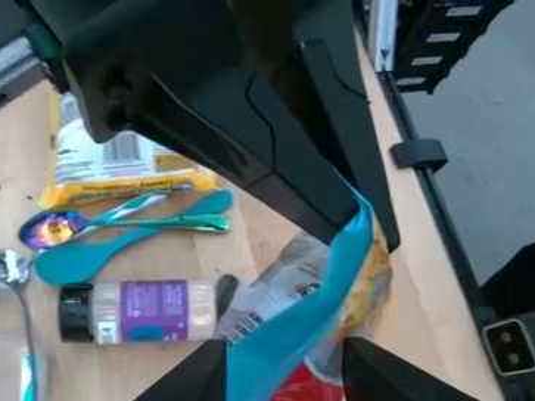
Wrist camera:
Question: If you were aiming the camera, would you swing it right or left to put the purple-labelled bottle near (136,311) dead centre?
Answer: left

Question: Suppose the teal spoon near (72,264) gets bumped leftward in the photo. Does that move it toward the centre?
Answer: no

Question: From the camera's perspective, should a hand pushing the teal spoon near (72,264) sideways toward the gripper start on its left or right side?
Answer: left

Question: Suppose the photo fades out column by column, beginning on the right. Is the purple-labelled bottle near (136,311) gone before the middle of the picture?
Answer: no

